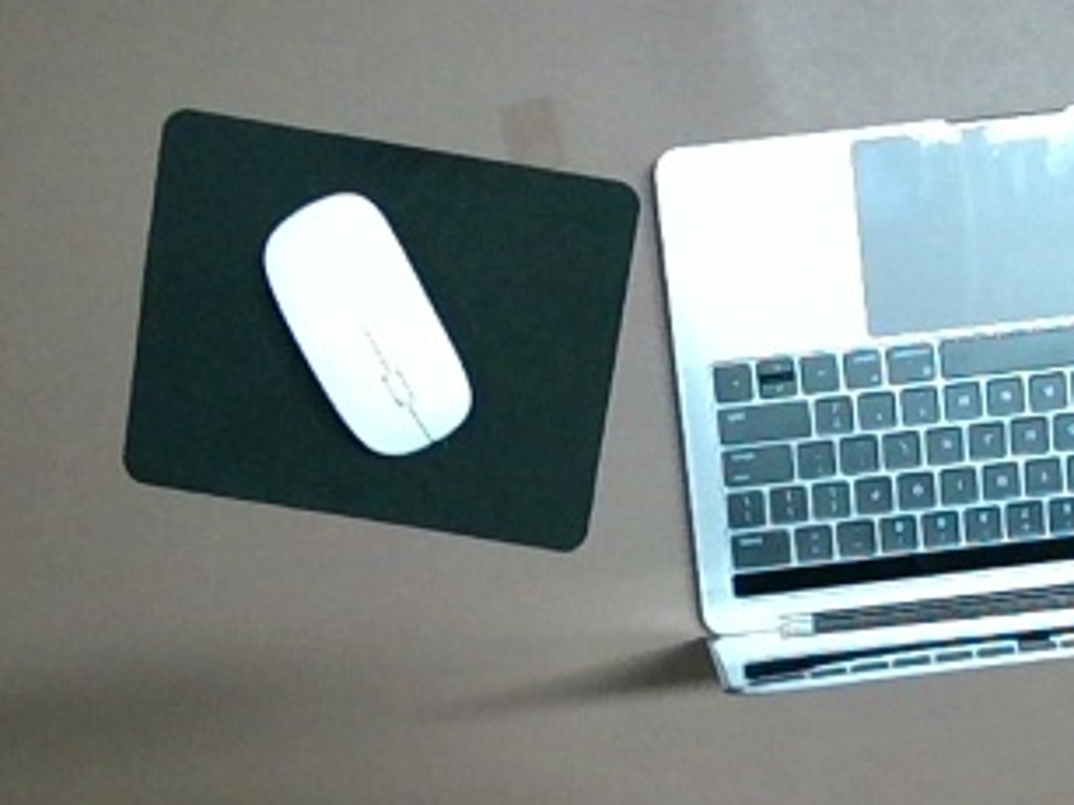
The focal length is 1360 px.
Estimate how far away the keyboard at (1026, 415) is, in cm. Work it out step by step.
Physical size ~ 10.0 cm
Endpoints: (1017, 330), (1042, 556)
Size in the image = sqrt((1042 - 1017)**2 + (556 - 330)**2) = 227 px
Depth = focal length * physical size / size in the image = 1360 * 10.0 / 227 = 59.9 cm
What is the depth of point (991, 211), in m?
0.58
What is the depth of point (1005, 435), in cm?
59.4
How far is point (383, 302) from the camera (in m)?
0.57
